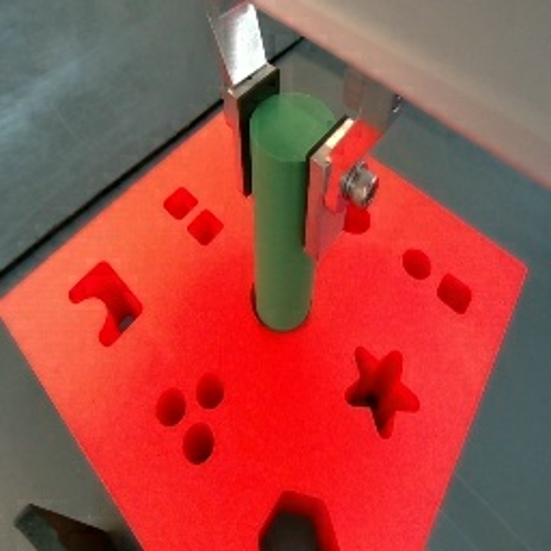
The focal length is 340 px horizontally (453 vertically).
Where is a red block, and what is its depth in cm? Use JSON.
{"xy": [201, 422], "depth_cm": 16.2}
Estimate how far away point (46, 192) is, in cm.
25.8
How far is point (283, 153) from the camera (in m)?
0.12
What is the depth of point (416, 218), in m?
0.22
